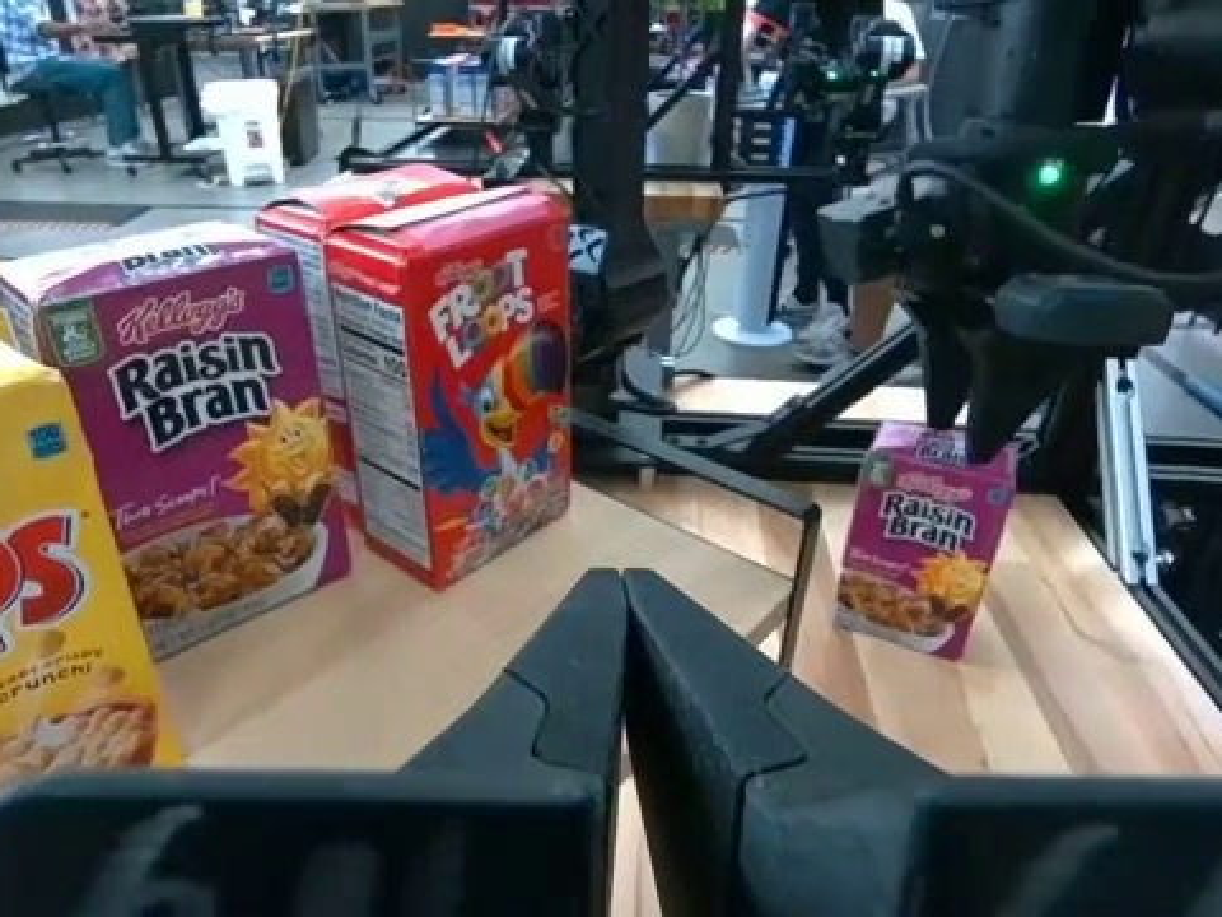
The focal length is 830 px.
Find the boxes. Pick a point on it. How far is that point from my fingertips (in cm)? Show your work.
Where the fingertips would meet: pixel (629, 610), depth ≈ 11.0 cm
Boxes: pixel (217, 447), depth ≈ 24.8 cm
Ahead = object depth - fingertip depth = 24.8 - 11.0 = 13.8 cm
Right of the fingertips ≈ -11.1 cm
Down from the fingertips ≈ -2.5 cm
Distance = √(ahead² + right² + down²) = √(13.8² + (-11.1)² + (-2.5)²) = 17.9 cm
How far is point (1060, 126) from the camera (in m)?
0.351
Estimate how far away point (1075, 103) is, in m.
0.347
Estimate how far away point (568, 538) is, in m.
0.324
